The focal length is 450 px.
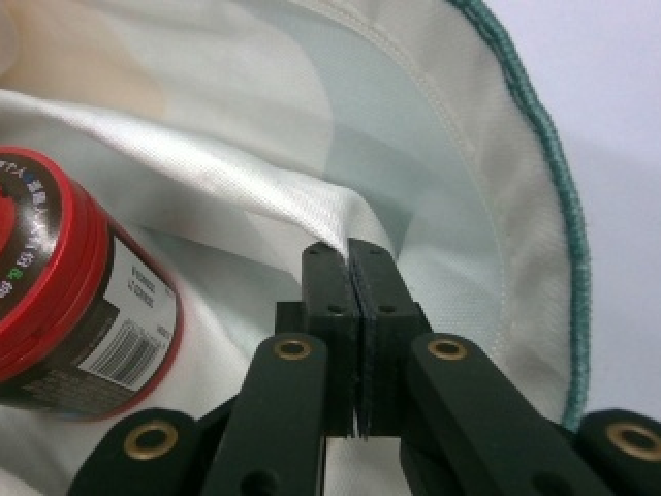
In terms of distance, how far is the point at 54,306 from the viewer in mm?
101

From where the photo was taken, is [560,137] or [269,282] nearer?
[269,282]

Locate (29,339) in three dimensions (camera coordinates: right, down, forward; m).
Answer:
(-0.070, 0.021, 0.099)

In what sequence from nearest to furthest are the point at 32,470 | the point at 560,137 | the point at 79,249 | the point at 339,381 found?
the point at 339,381 → the point at 79,249 → the point at 32,470 → the point at 560,137

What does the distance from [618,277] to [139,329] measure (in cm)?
16.1

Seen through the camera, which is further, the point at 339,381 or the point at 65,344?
the point at 65,344

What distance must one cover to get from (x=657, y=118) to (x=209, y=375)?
20.4cm

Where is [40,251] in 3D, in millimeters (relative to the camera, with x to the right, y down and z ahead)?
(-68, 1, 100)

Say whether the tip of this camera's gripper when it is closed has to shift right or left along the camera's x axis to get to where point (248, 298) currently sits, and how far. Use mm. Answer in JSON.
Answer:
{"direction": "left", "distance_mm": 33}

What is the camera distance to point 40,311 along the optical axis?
98 mm

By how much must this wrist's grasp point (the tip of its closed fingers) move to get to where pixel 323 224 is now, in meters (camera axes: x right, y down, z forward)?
(-0.004, -0.013, 0.004)

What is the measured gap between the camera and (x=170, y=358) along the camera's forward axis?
155mm

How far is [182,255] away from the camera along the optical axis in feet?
0.589

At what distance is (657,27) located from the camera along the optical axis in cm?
21.4

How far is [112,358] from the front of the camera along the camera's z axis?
0.415 ft

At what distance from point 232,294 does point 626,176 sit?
159 millimetres

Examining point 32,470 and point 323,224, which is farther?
point 32,470

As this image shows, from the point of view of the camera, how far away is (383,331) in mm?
80

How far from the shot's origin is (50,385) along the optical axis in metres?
0.115

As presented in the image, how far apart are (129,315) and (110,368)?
17 millimetres

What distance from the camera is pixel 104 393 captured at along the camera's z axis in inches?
5.28

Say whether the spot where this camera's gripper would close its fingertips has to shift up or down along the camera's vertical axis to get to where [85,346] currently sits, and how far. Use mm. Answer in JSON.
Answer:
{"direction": "down", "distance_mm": 20}

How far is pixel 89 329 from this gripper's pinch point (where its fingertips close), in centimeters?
6.7

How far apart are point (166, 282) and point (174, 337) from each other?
0.066 feet

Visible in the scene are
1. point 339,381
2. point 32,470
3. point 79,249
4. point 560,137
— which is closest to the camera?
point 339,381

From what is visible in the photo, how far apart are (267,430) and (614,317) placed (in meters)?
0.144

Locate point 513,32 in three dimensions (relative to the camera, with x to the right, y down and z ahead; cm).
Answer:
(8.9, -10.5, 22.3)
